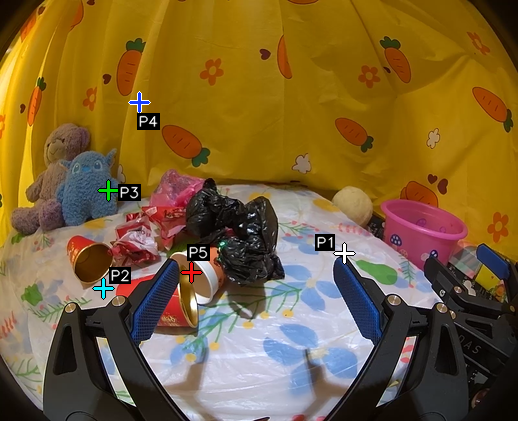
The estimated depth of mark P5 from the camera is 22 cm.
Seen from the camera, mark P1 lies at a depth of 34 cm.
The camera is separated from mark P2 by 21 cm.
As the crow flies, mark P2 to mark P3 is 30 cm.
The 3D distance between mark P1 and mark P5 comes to 27 cm.
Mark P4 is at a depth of 37 cm.
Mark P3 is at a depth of 41 cm.
